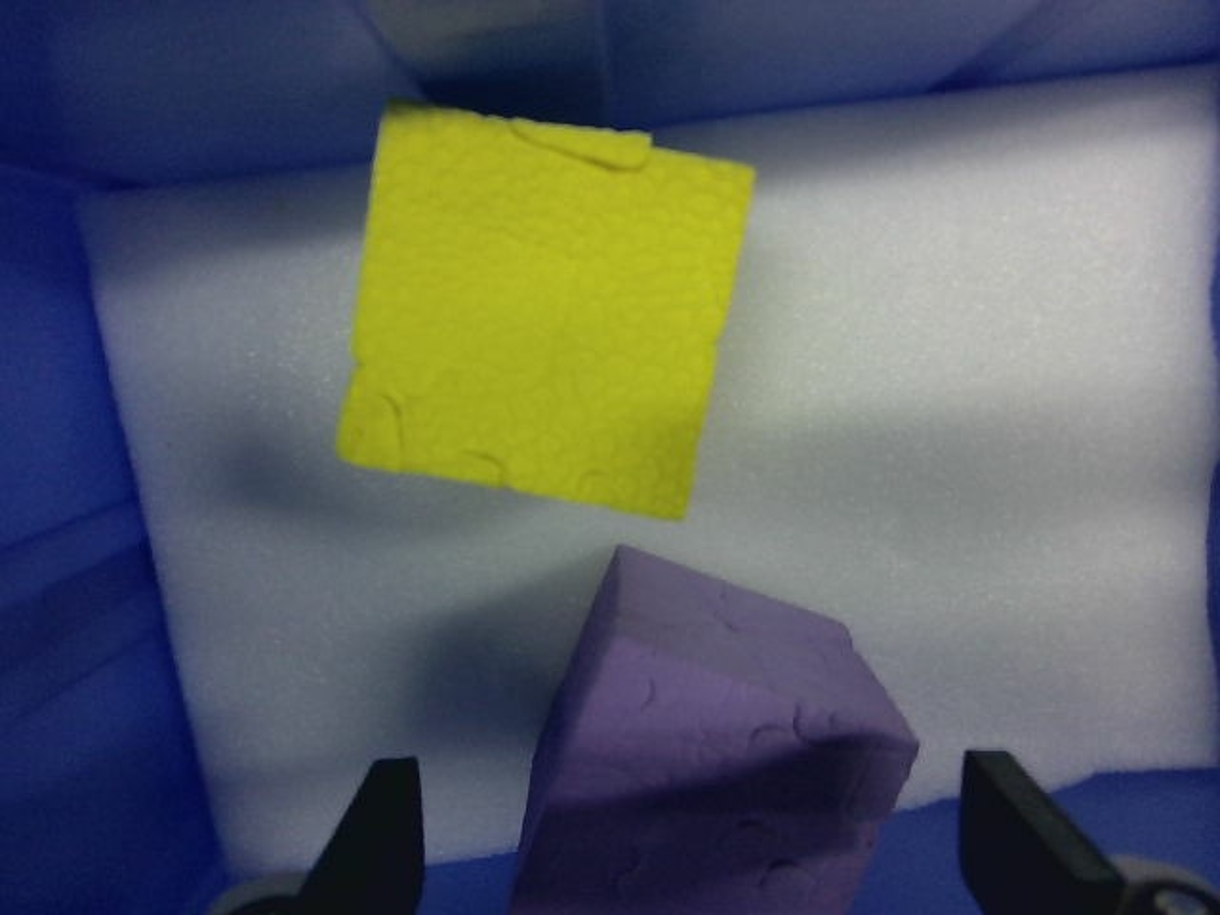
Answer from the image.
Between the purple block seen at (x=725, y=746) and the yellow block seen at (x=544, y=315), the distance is 8.2 cm.
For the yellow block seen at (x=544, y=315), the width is 5.9 cm.
